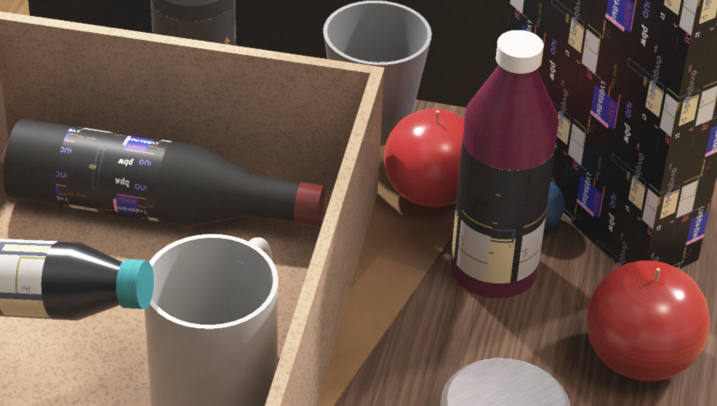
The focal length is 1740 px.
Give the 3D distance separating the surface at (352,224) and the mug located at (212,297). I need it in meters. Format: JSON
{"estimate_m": 0.11}
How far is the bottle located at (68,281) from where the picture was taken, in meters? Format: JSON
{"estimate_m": 1.06}
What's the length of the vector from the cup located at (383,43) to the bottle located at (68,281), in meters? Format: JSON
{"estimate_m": 0.42}
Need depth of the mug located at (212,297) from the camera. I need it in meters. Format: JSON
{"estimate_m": 1.16}
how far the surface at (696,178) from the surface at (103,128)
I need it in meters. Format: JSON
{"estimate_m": 0.45}
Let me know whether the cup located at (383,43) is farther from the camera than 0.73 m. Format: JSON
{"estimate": true}
